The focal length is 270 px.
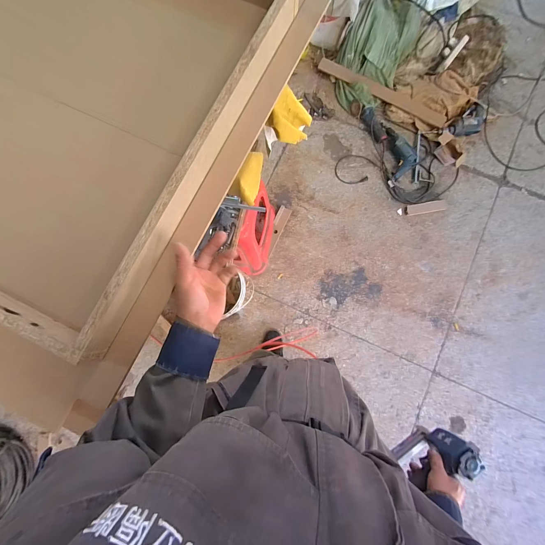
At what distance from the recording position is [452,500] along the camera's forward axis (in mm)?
505

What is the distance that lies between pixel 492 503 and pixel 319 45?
8.763ft

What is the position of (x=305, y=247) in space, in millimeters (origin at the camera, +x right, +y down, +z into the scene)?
(191, -142, 1540)

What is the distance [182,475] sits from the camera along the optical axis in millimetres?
188

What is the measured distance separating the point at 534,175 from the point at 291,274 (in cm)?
155.9

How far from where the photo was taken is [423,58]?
5.287 feet

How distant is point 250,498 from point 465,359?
165.1 cm

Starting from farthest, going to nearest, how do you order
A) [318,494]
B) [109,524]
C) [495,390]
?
1. [495,390]
2. [318,494]
3. [109,524]

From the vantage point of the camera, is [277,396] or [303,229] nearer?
[277,396]

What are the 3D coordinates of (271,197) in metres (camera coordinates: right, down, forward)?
(-0.004, -0.436, 1.567)

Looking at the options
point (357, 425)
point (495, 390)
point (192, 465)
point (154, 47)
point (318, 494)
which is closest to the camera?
point (192, 465)

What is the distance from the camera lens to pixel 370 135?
1.625m

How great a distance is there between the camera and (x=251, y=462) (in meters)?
0.221

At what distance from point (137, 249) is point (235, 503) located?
31.1 cm

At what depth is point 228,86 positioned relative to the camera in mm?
416

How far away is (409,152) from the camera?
156.5 cm

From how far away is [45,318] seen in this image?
393 mm

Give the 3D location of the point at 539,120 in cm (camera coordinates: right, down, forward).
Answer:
(164.0, -93.7, 165.8)

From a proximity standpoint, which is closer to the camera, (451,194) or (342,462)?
(342,462)

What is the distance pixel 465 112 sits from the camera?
63.78 inches

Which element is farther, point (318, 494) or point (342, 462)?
point (342, 462)

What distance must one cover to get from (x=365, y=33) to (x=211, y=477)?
6.838ft

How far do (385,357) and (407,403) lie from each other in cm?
24.3
